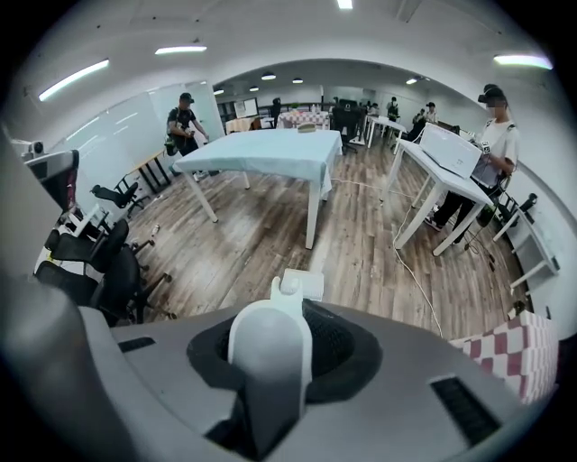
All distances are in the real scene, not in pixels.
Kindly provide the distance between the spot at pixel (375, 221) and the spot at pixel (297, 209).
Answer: 2.8 feet.
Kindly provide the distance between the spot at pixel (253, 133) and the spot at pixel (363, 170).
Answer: 6.1 feet.
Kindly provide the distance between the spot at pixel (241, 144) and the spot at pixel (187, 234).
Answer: 3.8 feet.
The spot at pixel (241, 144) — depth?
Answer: 2.8 feet.
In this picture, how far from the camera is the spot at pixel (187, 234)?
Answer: 4.5 feet.
